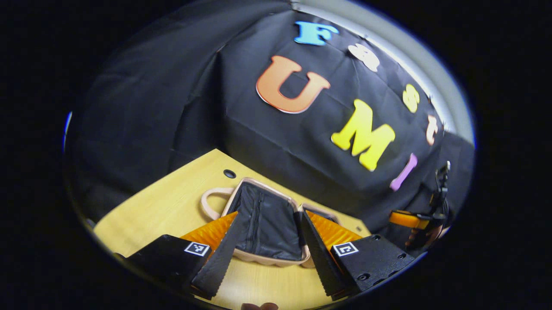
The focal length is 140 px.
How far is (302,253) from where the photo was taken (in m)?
0.24

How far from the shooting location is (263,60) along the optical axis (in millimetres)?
469

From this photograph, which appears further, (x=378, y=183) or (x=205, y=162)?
(x=378, y=183)

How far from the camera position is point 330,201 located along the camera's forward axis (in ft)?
2.24

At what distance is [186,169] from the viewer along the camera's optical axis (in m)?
0.35

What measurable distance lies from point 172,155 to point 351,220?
1.11m

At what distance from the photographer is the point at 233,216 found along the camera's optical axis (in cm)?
12.6

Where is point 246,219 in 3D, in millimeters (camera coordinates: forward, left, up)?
(269, 65, -159)

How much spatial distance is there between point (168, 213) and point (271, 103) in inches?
21.61

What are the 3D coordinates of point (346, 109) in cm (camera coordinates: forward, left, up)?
(53.4, -32.5, 24.9)

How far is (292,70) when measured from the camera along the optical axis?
489 millimetres

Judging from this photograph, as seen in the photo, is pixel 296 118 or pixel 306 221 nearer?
pixel 306 221

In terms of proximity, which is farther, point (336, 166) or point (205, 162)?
point (336, 166)

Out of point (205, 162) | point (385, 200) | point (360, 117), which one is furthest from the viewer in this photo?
point (385, 200)

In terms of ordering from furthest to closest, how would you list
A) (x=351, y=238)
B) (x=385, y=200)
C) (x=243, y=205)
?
(x=385, y=200) → (x=243, y=205) → (x=351, y=238)

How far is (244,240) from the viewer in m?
0.21

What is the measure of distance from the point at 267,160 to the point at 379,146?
593 mm

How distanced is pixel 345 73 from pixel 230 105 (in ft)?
1.89

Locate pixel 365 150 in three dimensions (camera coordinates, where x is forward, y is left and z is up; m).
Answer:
(0.583, -0.457, 0.038)

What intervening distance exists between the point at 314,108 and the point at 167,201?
620 mm

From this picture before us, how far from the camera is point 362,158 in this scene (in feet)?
1.96

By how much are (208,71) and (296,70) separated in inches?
15.79

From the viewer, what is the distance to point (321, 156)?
1.933ft
